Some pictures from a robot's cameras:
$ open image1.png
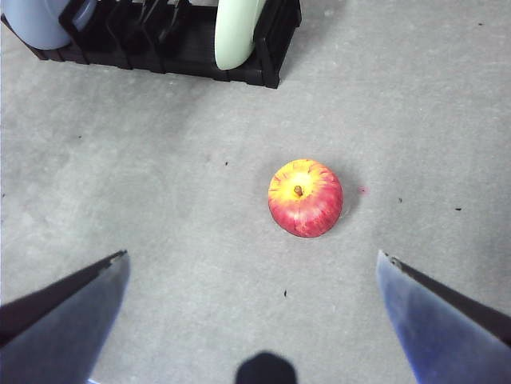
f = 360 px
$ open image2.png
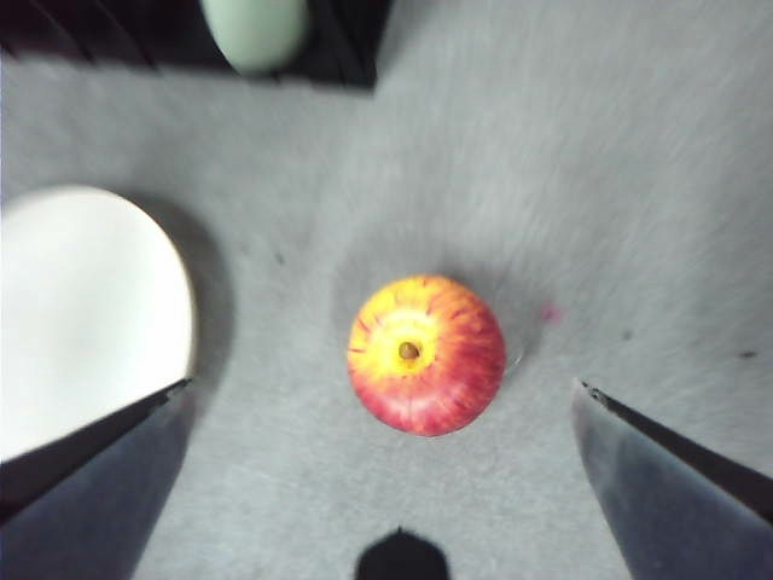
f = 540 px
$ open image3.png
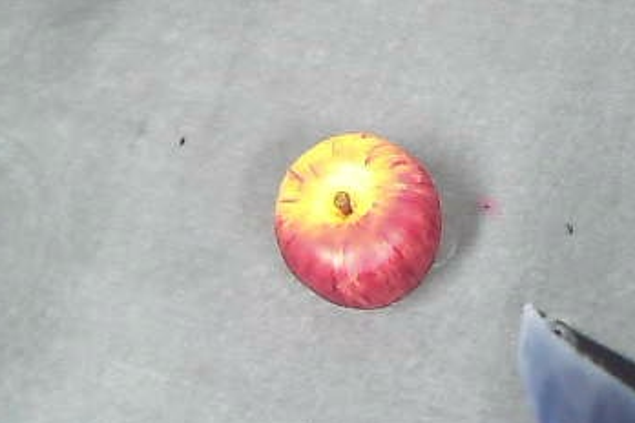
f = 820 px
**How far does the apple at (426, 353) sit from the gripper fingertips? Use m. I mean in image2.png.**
0.097 m

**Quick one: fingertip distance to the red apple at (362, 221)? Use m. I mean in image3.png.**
0.201 m

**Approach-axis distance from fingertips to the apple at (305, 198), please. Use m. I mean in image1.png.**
0.182 m

